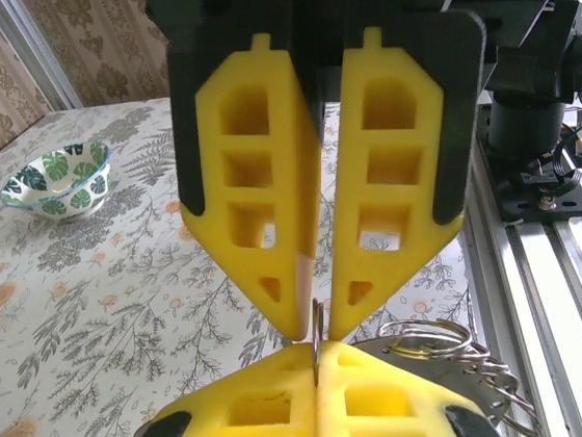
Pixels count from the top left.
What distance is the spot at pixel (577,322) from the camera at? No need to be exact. 26 centimetres, roughly.
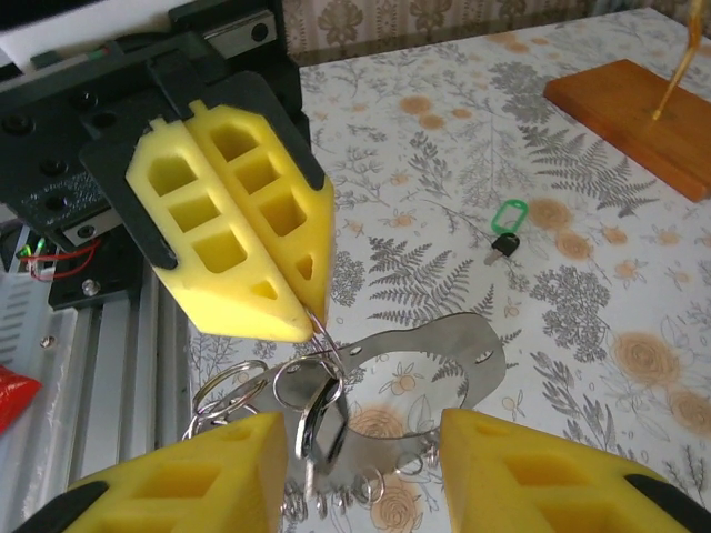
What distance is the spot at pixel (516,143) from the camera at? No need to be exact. 46 centimetres, roughly.
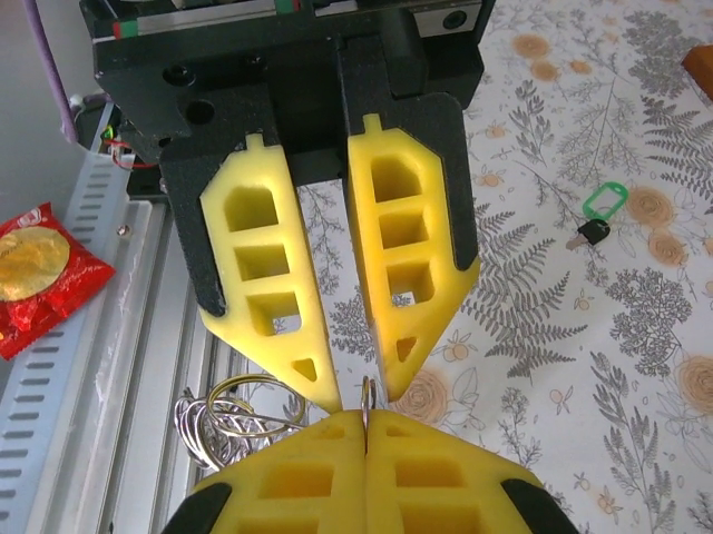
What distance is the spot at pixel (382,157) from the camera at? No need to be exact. 10 centimetres, roughly.
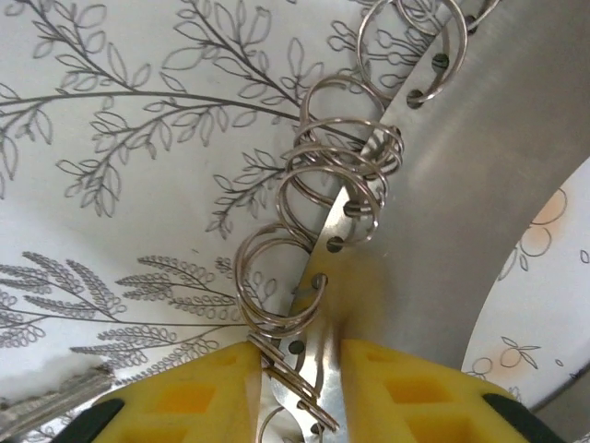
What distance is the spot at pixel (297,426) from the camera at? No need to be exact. 10 centimetres, roughly.
